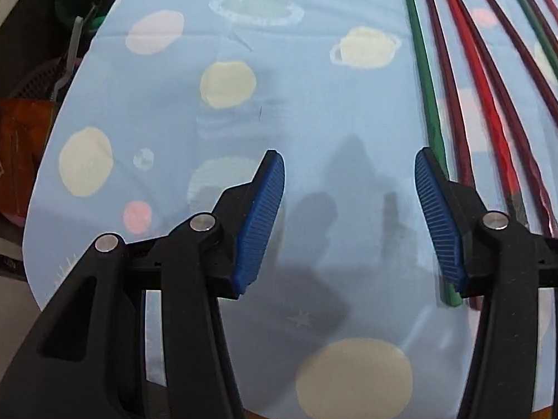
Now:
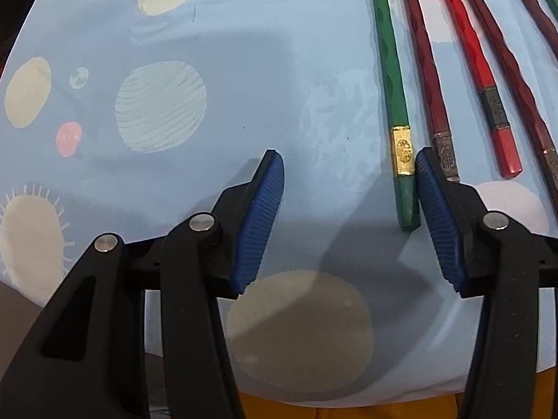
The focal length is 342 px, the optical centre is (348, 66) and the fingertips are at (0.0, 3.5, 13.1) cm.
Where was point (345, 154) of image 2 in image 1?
[398, 251]
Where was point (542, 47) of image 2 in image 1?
out of view
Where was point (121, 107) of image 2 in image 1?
[194, 196]
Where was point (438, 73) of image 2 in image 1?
[475, 182]
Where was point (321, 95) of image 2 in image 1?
[378, 200]
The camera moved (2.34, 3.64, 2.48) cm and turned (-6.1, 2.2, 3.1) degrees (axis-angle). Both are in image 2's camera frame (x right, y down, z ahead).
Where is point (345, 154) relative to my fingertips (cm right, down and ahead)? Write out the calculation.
Match in image 1: (398, 251)
Lens distortion: too large to triangulate
Depth ≈ 12.8 cm
Right of the camera = (x - centre x) * depth / focal length = (345 - 348) * 12.8 / 342 = -0.1 cm
Down from the camera = (y - centre y) * depth / focal length = (154 - 66) * 12.8 / 342 = 3.3 cm
From the fingertips = (right, down, depth) - fingertips = (-0.1, 3.3, 12.8) - (0.0, 3.5, 13.1) = (-0.1, -0.2, -0.3) cm
Between the fingers? yes
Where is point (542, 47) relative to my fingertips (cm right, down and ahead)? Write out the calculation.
Match in image 1: out of view, so can't triangulate
Depth ≈ 15.6 cm
Right of the camera ≈ 10.0 cm
Down from the camera ≈ -1.0 cm
From the fingertips = (right, down, depth) - fingertips = (10.0, -1.0, 15.6) - (0.0, 3.5, 13.1) = (10.0, -4.5, 2.5) cm
Between the fingers? no
